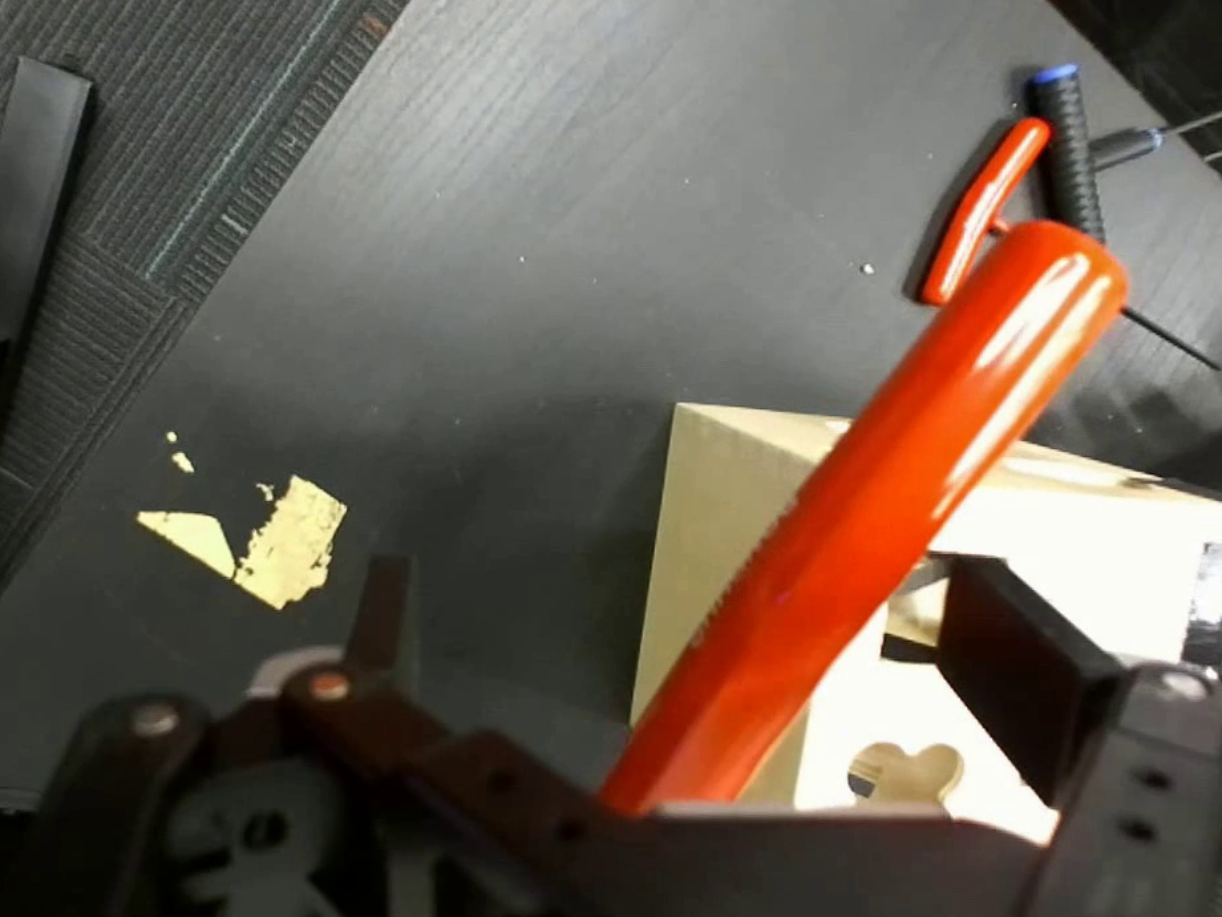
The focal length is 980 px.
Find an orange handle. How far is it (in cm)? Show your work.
Pixel: (878, 518)
Opposite edges: (803, 484), (912, 570)
Apparent span = √((912 − 803)² + (570 − 484)²) = 139 px
Real span ≈ 1.9 cm
Distance from the camera = focal length × real span / apparent span = 980 × 1.9 / 139 = 13.4 cm
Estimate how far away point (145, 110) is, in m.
1.010
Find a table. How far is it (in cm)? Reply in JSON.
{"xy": [539, 267], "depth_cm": 36.8}
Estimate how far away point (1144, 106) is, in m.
0.394
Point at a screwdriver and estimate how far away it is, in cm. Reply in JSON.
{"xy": [1071, 160], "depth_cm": 38.1}
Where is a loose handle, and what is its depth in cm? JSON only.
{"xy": [984, 210], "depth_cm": 37.8}
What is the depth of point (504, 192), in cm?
36.0
